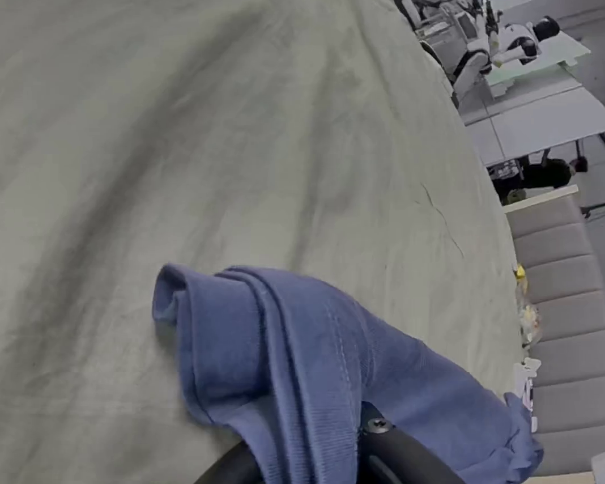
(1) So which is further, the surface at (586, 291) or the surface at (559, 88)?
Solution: The surface at (559, 88).
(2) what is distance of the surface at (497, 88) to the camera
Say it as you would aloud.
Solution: Three hundred four centimetres.
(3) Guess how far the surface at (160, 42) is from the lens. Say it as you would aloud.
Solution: Twelve centimetres.
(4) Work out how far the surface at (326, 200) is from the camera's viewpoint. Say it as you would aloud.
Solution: Nineteen centimetres.
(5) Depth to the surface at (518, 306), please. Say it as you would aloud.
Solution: Eighty-six centimetres.
